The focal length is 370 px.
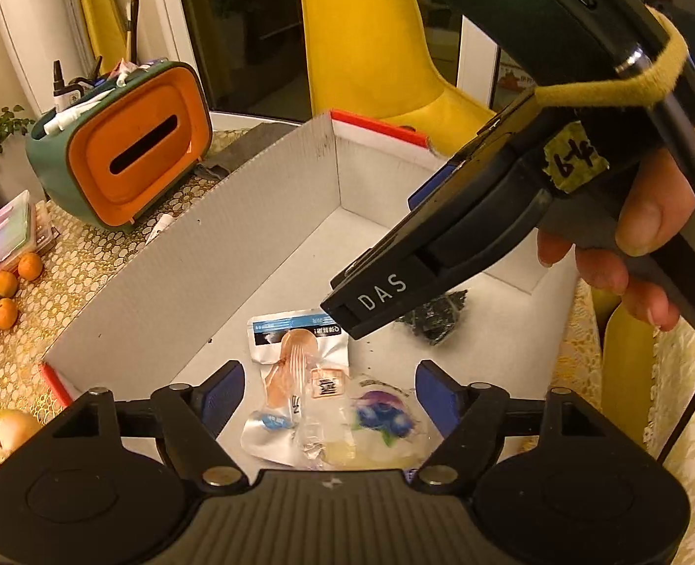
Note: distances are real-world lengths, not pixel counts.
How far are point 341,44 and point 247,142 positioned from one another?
0.180 meters

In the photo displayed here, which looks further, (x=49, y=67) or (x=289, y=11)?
(x=289, y=11)

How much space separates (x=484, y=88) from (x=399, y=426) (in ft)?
3.078

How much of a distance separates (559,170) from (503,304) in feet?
0.768

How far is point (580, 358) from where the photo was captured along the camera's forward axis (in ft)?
0.840

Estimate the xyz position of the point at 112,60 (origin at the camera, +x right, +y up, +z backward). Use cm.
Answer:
(-88.1, 84.5, -99.5)

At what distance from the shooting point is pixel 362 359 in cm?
26.6

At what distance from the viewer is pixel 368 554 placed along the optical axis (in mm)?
42

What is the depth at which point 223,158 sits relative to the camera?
423 mm

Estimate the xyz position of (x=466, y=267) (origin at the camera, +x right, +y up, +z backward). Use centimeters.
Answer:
(3.3, 0.4, -9.9)

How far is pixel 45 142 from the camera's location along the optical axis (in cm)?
25.8

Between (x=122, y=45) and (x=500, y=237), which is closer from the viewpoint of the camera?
(x=500, y=237)

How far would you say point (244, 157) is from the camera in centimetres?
42.4

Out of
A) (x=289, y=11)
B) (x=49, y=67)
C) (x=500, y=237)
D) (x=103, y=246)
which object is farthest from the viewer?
(x=289, y=11)

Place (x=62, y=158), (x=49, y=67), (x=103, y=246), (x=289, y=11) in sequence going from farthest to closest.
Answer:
1. (x=289, y=11)
2. (x=49, y=67)
3. (x=103, y=246)
4. (x=62, y=158)

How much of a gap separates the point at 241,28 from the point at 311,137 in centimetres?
178.3

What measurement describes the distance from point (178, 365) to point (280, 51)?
2141 millimetres

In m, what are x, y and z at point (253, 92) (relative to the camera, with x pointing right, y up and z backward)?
(-0.463, 0.955, -1.634)

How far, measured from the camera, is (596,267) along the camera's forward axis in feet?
0.373

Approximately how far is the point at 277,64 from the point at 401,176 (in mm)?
1936

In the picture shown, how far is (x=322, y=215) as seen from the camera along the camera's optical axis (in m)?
0.346

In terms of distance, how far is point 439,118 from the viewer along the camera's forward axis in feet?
1.507

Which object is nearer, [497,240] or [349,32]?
[497,240]
